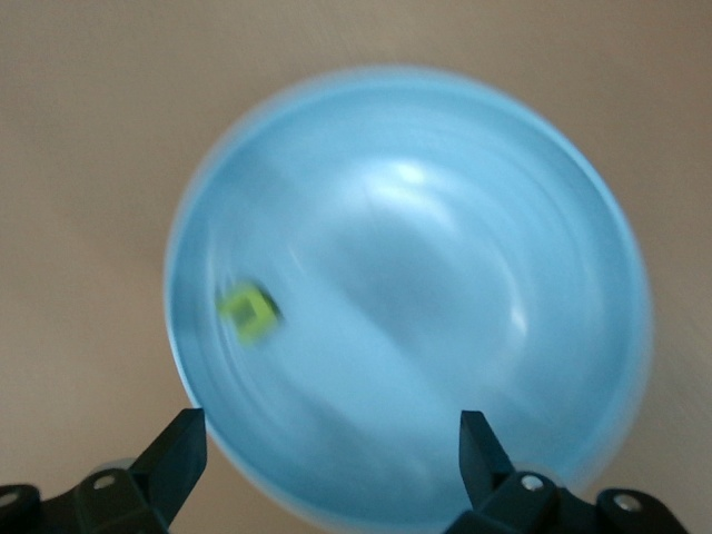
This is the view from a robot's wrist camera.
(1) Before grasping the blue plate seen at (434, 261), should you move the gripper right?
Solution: Yes.
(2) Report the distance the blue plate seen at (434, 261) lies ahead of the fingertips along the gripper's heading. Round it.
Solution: 0.03 m.
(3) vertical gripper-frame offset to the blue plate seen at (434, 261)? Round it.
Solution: Up by 0.06 m.
